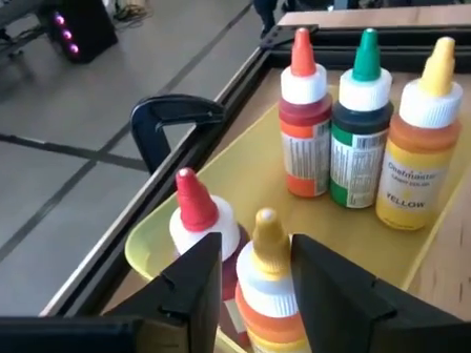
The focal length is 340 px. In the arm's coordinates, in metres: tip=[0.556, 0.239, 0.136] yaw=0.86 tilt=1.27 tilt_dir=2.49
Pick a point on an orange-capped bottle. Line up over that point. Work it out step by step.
Orange-capped bottle: pixel (267, 284)
Where the gripper would land: (262, 251)
Offset right in the image ≈ 0.000 m
Offset up in the image ≈ -0.006 m
Image right, in the arm's axes = (cos(yaw), sin(yaw)) = (cos(0.86), sin(0.86)) = (0.652, 0.758)
Image up, in the arm's axes = (-sin(yaw), cos(yaw)) = (-0.758, 0.652)
Move = offset right × image right + offset up × image up = 0.000 × (0.652, 0.758) + (-0.006) × (-0.758, 0.652) = (0.005, -0.004) m
New position = tip + move = (0.556, 0.239) + (0.005, -0.004) = (0.561, 0.235) m
Length of the move = √(0.005² + (-0.004)²) = 0.006 m
Lined up to begin with (within 0.02 m)? 0.006 < 0.02, so yes
